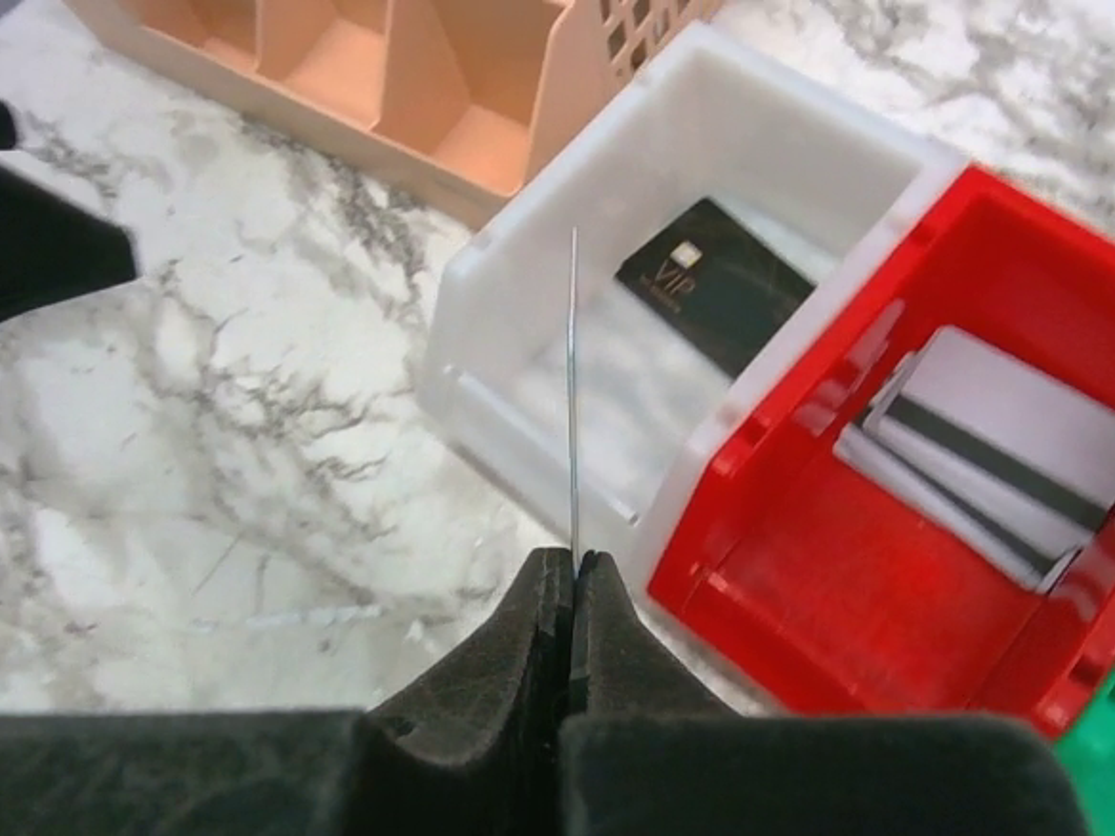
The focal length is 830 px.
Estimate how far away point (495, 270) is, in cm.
30.0
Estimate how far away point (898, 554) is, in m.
0.310
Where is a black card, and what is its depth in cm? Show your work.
Position in the image: (707, 275)
Edges: (675, 326), (754, 236)
Size in the image = sqrt((754 - 675)**2 + (326 - 236)**2) = 120 px
True size ~ 5.5 cm
Depth = focal length * true size / size in the image = 830 * 5.5 / 120 = 38.0 cm
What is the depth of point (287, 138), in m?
0.435
